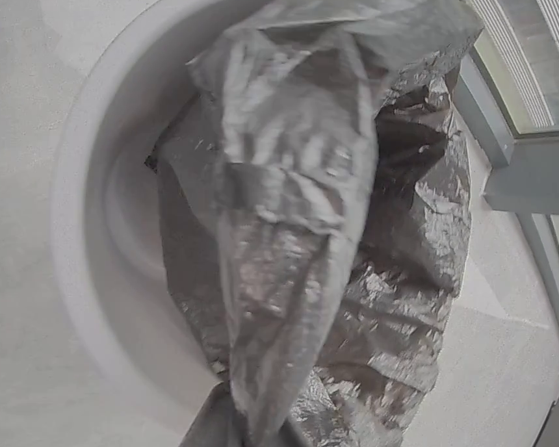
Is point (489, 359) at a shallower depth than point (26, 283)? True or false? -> False.
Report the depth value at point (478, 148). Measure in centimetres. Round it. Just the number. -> 64
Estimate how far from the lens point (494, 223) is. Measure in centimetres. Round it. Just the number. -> 70
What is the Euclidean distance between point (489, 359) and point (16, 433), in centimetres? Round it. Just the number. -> 96
